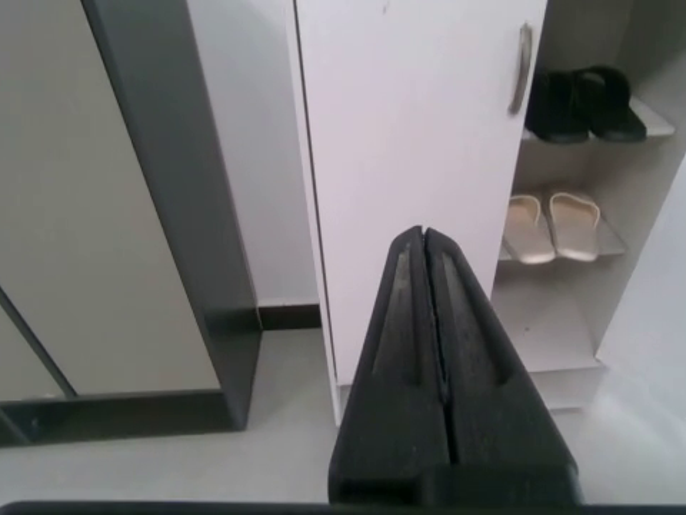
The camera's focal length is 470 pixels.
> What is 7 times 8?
7 times 8 is 56.
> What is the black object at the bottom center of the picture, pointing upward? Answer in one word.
Gripper
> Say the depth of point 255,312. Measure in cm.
About 106.8 cm
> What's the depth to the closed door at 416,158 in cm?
About 55.3 cm
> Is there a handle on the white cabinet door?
Yes, there is a metal handle on it.
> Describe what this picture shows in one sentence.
A black two-fingered gripper points toward a white cabinet whose open side has shelves holding two pairs of slippers, with a grey cabinet to the left.
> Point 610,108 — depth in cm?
About 61.4 cm
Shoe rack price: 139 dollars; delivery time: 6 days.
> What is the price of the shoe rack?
The shoe rack costs 139 dollars.
